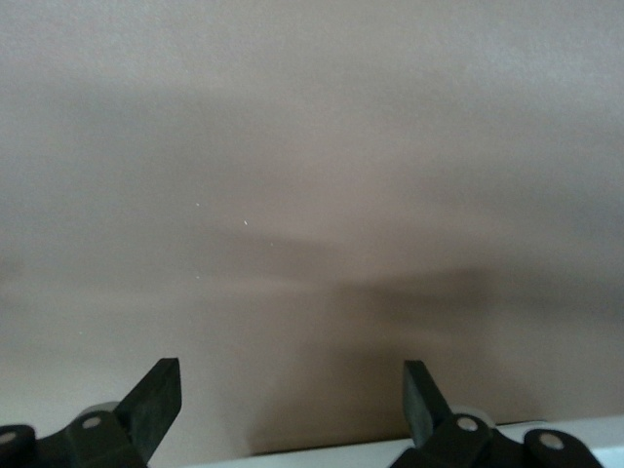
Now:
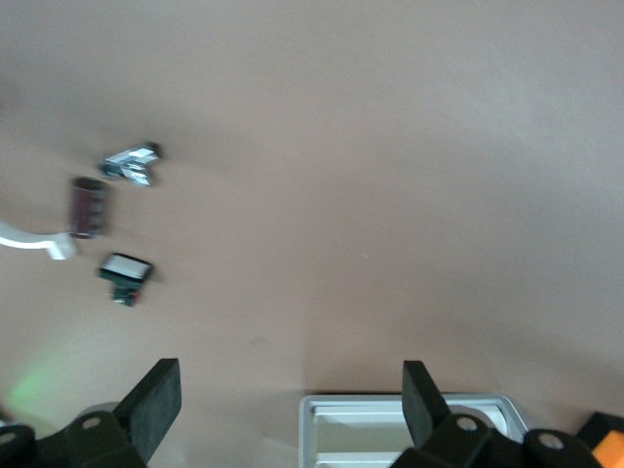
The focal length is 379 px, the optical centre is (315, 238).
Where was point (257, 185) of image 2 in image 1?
[48, 139]
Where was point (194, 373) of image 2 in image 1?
hidden
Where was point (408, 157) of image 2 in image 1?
[250, 32]
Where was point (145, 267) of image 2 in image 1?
out of view
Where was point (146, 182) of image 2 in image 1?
out of view
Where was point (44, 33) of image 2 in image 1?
out of view
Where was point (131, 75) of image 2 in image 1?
out of view
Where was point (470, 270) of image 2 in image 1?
[423, 212]
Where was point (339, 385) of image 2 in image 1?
[282, 438]
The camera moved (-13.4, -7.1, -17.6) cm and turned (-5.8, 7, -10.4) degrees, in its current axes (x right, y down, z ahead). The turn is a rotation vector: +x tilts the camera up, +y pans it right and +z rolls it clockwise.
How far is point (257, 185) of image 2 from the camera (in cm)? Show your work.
In image 1: (48, 139)
Lens distortion: small
With the camera's turn undone = (48, 139) rotated by (5.8, -7, 10.4) degrees = (-11, 26)
Disparity in x = -11 - 257 = -268 px
Pixels from centre = -11 - 315 = -326 px
Depth = (focal length · move right - pixels from centre · move ahead) / disparity = (379 · (-13.4) - (-326) · (-17.6)) / (-268) = (-5078.6 - 5737.6) / (-268) = -10816.2 / (-268) = 40.4 cm
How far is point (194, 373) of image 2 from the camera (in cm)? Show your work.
In image 1: hidden, so can't triangulate
Depth by eye ≈ 52.0 cm
